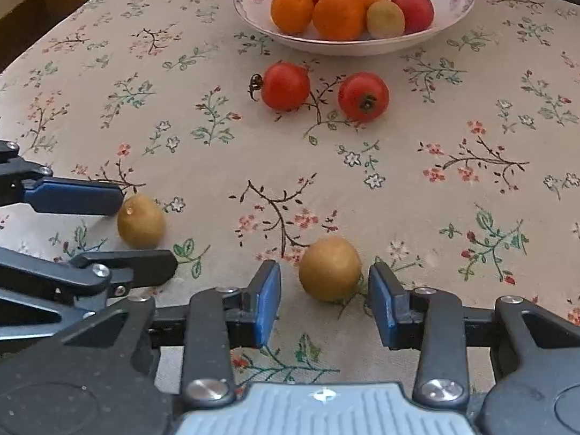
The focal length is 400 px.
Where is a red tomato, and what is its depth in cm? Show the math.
Pixel: (363, 95)
Edges: (342, 111), (384, 82)
Span in the image = sqrt((384 - 342)**2 + (111 - 82)**2) = 51 px
Actual span ~ 2.8 cm
Depth = focal length * actual span / span in the image = 400 * 2.8 / 51 = 22.0 cm
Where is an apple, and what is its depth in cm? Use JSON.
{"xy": [416, 7], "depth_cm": 25.0}
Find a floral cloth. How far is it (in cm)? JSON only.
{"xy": [521, 165], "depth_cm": 19.8}
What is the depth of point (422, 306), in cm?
9.8
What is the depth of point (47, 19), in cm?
96.5
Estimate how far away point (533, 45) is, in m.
0.26
